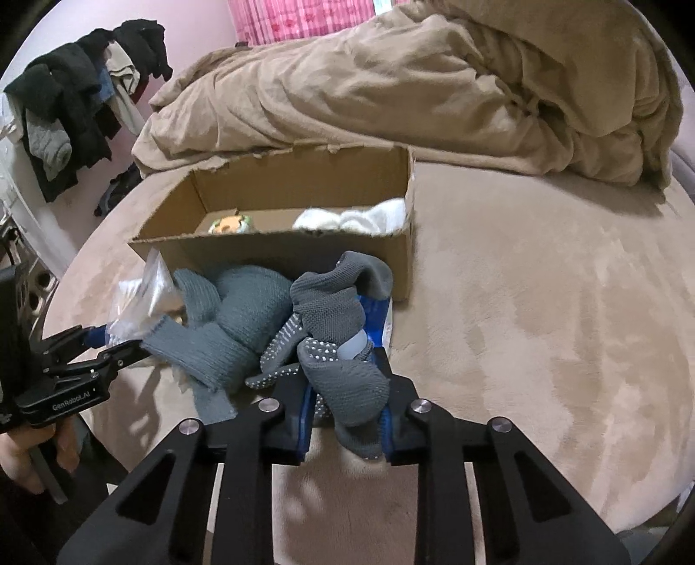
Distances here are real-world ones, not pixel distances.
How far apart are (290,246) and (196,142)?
0.490m

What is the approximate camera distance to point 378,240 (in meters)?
0.140

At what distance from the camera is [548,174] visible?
0.939 ft

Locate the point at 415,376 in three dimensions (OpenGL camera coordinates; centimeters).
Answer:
(4.5, -5.7, -15.8)

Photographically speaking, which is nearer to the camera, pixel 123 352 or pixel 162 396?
pixel 123 352

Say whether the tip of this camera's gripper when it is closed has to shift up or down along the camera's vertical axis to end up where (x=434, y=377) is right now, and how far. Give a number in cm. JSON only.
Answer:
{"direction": "down", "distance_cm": 2.2}

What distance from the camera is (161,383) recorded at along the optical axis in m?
0.179

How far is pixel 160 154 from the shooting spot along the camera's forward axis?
0.513m

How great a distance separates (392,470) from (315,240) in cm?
14.2

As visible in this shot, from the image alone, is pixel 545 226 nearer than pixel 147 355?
No

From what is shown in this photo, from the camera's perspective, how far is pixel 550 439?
11.1cm

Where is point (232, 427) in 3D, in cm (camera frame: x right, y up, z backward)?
(-3.2, -4.2, -6.6)

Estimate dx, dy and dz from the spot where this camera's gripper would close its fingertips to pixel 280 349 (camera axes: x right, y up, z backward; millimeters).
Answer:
(-37, 1, -16)

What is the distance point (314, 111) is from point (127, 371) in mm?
403

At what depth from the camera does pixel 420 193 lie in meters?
0.277

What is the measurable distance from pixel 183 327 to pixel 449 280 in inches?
7.74

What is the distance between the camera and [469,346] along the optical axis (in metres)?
0.163

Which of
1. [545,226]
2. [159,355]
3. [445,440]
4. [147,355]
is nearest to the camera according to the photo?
[445,440]

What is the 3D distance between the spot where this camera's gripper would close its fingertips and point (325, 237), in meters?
0.066

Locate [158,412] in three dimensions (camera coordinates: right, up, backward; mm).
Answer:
(-154, -106, -164)

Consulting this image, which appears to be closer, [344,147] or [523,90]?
[344,147]

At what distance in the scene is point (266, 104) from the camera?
0.345 metres

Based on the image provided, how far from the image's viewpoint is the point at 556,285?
176mm

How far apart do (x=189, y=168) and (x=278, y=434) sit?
588 millimetres

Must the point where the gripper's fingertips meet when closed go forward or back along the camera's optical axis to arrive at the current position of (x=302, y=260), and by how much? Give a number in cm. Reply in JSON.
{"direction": "forward", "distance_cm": 3.7}

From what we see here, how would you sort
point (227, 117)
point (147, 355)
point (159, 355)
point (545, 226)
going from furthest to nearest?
point (227, 117) > point (545, 226) > point (147, 355) > point (159, 355)

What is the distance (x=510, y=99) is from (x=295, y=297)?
1.309 ft
